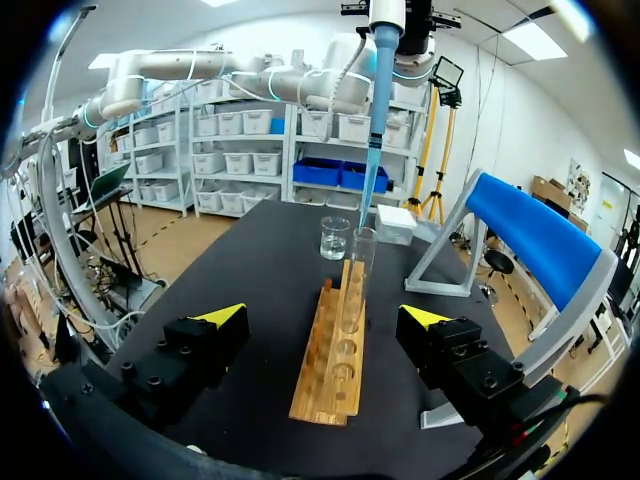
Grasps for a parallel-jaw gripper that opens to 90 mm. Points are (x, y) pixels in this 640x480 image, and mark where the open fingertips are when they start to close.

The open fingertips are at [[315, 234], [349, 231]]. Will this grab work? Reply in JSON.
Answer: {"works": true}

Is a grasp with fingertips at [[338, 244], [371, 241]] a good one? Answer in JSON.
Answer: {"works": false, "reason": "slips"}

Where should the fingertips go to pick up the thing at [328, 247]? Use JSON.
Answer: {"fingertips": [[316, 231], [352, 236]]}

